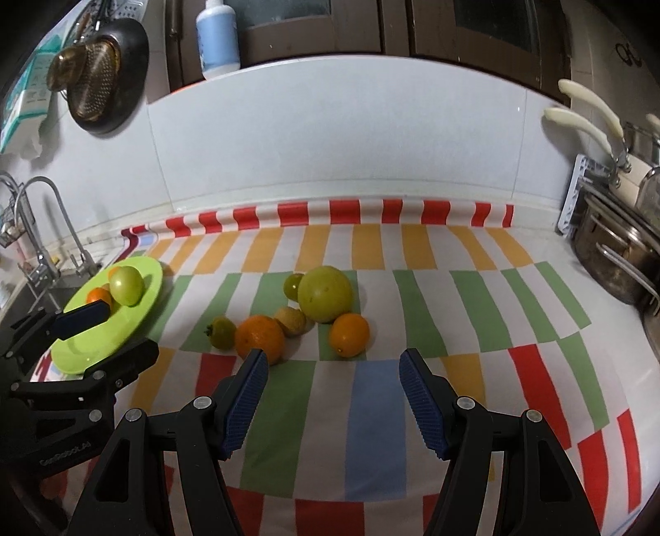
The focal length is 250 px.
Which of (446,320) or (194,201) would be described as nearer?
(446,320)

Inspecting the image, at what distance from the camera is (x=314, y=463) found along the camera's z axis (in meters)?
0.14

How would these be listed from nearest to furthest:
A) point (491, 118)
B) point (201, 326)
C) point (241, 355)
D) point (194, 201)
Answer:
point (241, 355) → point (201, 326) → point (491, 118) → point (194, 201)

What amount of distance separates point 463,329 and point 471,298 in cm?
4.5

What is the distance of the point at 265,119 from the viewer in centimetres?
28.6

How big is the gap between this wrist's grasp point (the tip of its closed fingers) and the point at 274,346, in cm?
7.0

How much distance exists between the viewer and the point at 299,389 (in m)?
0.18

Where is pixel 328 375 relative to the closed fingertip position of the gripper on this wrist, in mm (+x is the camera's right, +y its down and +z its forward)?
(-5, 34, 59)

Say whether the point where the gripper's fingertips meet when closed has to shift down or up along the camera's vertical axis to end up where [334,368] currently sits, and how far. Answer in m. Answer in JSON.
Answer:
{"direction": "down", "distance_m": 0.030}

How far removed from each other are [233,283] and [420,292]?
0.681 feet

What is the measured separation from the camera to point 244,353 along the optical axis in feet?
0.59

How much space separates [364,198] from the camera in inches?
13.45

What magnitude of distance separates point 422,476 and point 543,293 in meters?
0.24

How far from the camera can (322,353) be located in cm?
20.5

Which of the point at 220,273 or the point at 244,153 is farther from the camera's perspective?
the point at 244,153

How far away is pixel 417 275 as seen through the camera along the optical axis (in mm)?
271

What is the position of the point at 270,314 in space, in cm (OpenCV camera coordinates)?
(-6.1, 3.0, 23.9)

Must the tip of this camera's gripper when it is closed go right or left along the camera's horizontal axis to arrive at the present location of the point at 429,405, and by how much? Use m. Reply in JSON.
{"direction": "right", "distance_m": 0.032}

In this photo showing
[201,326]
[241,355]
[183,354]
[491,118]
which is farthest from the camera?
[491,118]

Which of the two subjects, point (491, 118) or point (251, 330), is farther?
point (491, 118)

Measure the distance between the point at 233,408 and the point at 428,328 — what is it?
7.33 inches

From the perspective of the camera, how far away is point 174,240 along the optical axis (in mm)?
378

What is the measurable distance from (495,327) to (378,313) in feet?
0.39

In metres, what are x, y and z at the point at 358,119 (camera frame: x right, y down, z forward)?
(0.034, -0.219, 0.286)

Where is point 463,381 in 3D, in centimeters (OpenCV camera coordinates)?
(10.3, 7.7, 17.2)

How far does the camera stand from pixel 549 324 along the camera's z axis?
0.20 meters

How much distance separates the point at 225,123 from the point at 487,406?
17.43 inches
